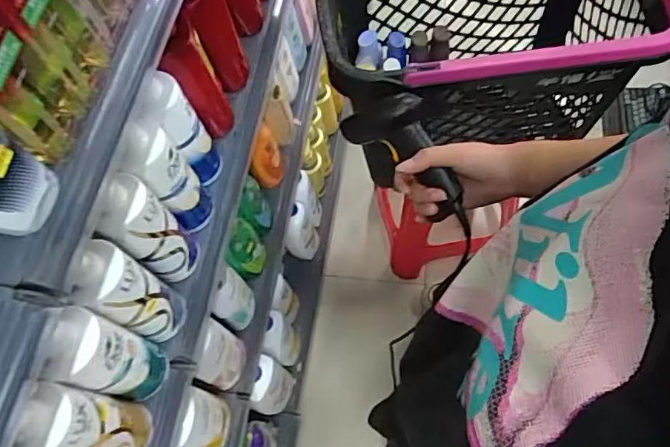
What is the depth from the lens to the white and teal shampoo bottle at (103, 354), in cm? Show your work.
Opposite edges: (43, 339), (167, 370)
Actual size across the line of sight ≈ 14.6 cm
Size in pixels = sqrt((167 - 43)^2 + (370 - 339)^2) = 128 px
Focal length ≈ 530 px
Depth = focal length * actual size / size in pixels = 530 * 14.6 / 128 = 60.5 cm
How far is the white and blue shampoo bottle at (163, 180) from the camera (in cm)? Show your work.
Opposite edges: (124, 131), (211, 214)
Actual size across the line of sight ≈ 16.1 cm
Size in pixels = sqrt((211 - 124)^2 + (214 - 131)^2) = 120 px
Depth = focal length * actual size / size in pixels = 530 * 16.1 / 120 = 71.1 cm
